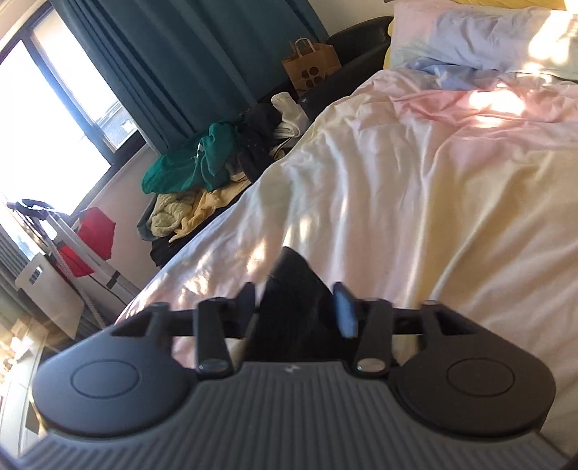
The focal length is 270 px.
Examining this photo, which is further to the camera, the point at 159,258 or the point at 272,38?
the point at 272,38

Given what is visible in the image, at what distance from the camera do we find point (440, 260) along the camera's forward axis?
23.1 centimetres

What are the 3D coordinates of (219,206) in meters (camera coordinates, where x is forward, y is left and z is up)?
(1.078, 0.307, 0.076)

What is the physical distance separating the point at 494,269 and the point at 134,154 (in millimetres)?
1629

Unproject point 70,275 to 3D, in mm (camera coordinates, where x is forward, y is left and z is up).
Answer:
(860, 979, -221)

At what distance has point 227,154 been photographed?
1.054m

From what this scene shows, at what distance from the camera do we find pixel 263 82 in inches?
54.52

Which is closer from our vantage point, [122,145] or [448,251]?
[448,251]

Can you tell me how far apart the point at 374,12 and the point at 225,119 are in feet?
3.226

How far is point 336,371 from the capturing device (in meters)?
0.056

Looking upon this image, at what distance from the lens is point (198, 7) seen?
1056 millimetres

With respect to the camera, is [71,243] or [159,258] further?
[159,258]

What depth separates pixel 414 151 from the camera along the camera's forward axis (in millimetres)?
374

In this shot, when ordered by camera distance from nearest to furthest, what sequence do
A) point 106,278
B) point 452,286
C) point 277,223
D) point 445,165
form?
point 452,286 < point 445,165 < point 277,223 < point 106,278

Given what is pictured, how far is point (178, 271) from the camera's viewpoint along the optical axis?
0.421 m

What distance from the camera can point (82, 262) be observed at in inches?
36.43

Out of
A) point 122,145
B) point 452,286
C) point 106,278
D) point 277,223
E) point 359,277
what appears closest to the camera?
point 452,286

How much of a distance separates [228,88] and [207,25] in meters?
0.411

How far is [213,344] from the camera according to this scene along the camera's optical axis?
0.066 meters

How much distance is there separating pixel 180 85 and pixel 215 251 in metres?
1.200

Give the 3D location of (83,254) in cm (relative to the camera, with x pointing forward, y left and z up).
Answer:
(85.1, 86.4, -12.1)

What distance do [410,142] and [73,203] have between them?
1840 millimetres

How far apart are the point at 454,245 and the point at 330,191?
20.7cm
